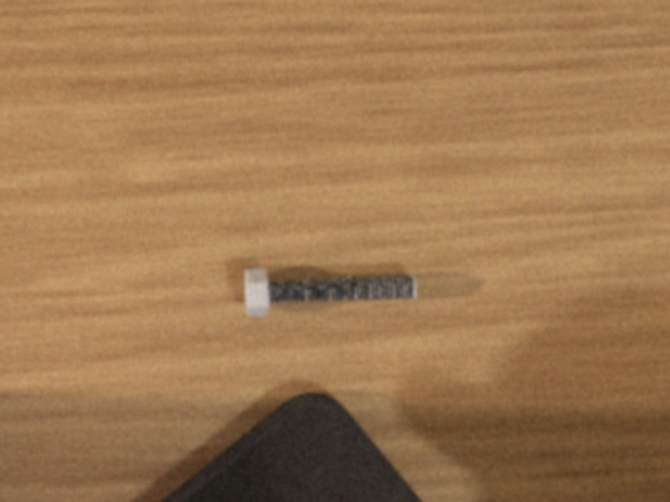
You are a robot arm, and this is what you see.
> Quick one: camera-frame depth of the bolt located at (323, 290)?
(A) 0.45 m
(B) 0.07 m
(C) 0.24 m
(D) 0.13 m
C
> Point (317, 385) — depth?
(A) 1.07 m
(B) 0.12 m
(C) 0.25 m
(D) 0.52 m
C
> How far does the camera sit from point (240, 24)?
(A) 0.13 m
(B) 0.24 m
B
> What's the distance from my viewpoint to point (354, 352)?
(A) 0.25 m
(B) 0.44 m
A
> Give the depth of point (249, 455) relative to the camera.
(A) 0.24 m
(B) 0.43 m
A
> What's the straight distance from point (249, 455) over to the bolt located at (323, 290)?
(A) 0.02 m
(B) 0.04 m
B
